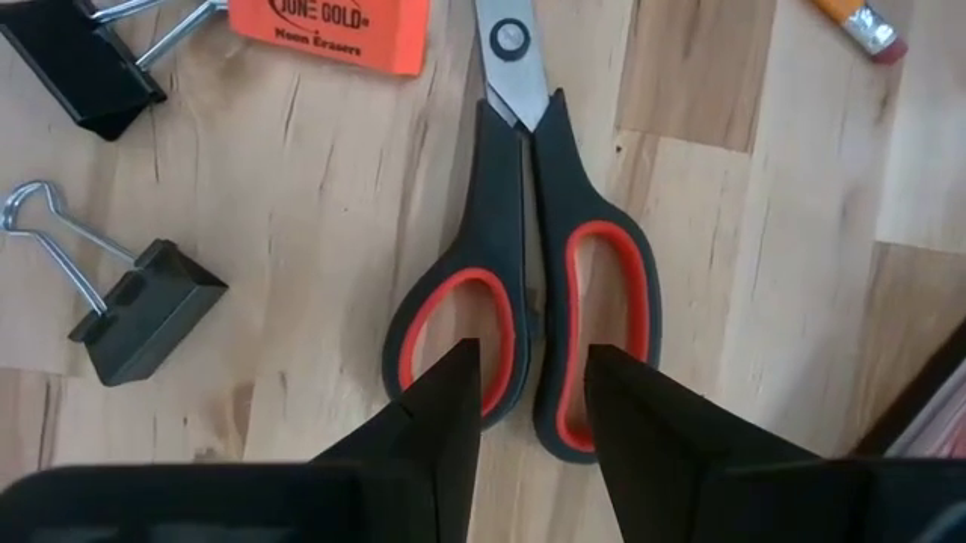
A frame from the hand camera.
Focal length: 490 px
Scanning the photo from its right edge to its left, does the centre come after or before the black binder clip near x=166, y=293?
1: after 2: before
2

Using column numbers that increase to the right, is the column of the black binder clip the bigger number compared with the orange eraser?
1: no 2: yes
1

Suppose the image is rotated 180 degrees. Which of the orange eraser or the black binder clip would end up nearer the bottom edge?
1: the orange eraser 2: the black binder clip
1

